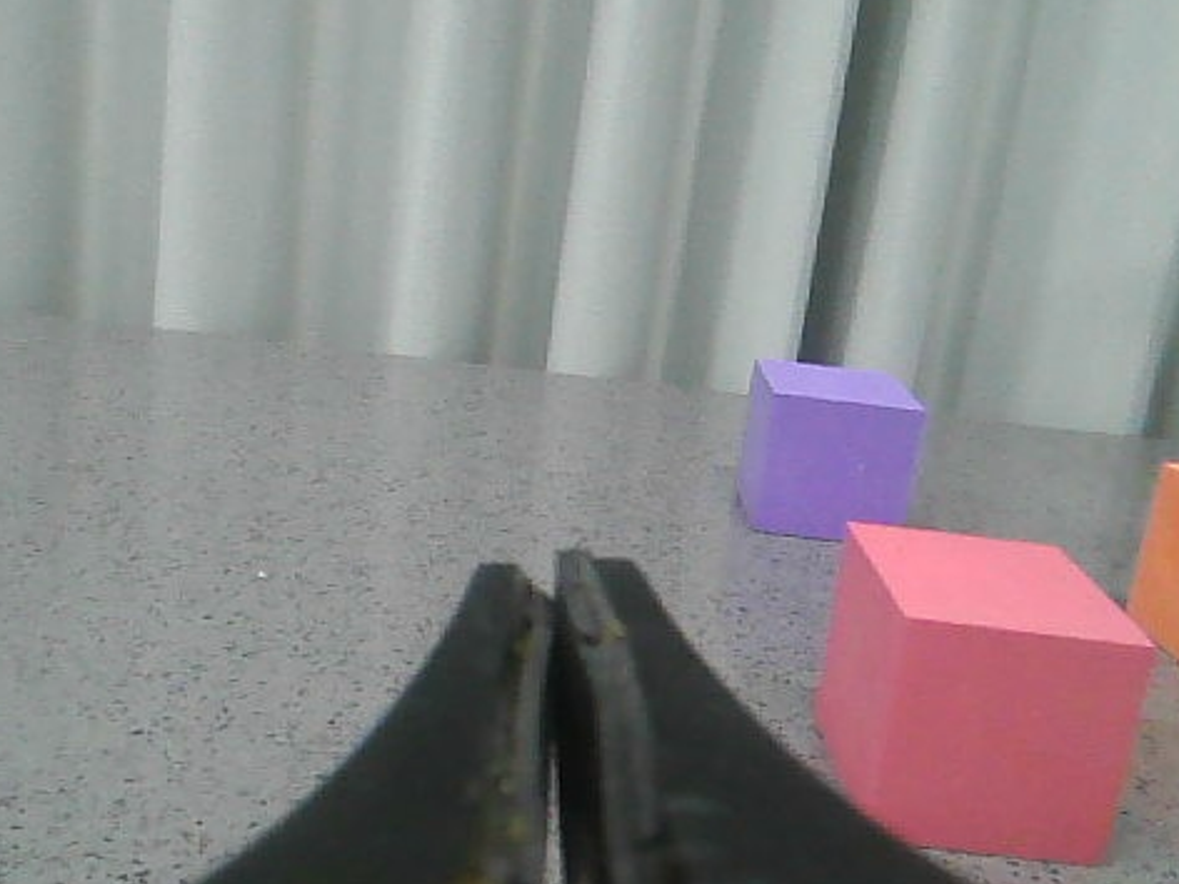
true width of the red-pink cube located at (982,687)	3.2 inches
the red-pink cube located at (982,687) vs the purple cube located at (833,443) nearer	the red-pink cube
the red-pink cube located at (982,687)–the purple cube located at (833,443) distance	8.0 inches
